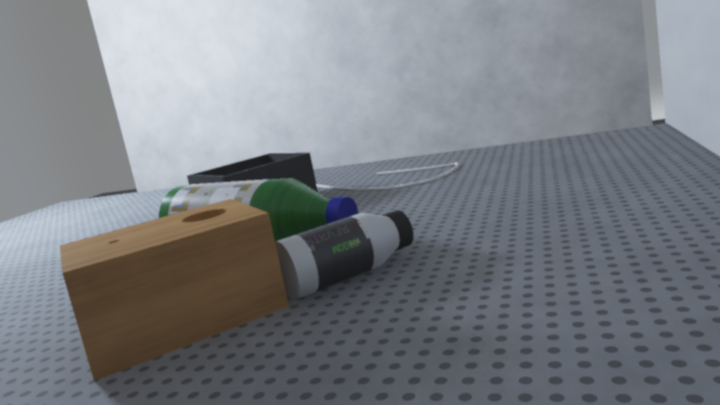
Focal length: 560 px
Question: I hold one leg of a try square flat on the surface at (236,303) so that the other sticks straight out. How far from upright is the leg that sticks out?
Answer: 90°

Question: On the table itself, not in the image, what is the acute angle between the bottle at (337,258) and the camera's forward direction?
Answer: 61°

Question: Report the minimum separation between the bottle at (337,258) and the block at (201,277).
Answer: 0.6 cm

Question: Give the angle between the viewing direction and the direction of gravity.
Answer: 77°

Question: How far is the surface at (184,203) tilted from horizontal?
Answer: 48°

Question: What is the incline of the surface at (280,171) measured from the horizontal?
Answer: 90°

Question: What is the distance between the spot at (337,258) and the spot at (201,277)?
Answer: 9.3 cm

